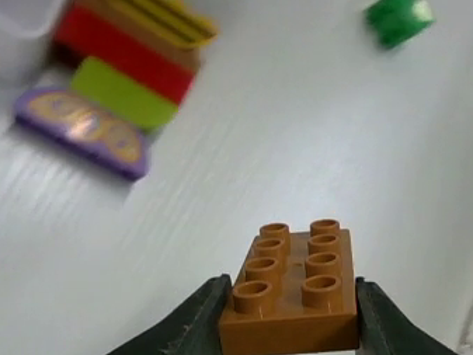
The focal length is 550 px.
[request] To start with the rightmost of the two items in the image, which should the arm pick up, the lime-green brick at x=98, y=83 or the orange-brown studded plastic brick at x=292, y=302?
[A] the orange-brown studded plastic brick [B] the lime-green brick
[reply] [A] the orange-brown studded plastic brick
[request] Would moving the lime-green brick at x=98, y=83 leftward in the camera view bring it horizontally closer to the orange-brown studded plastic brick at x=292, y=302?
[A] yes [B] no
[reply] [B] no
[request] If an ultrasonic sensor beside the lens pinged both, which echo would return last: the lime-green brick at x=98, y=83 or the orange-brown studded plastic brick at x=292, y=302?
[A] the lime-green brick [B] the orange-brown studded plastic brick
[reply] [A] the lime-green brick
